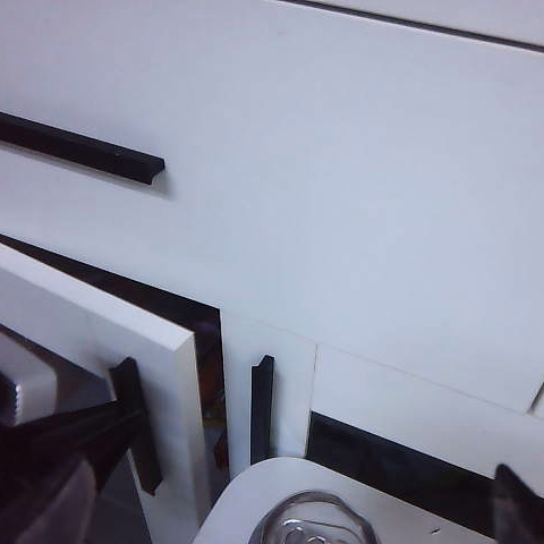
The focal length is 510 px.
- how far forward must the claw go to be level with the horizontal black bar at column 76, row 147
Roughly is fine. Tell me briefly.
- 8 in or so.
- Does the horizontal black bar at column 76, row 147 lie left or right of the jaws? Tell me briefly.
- left
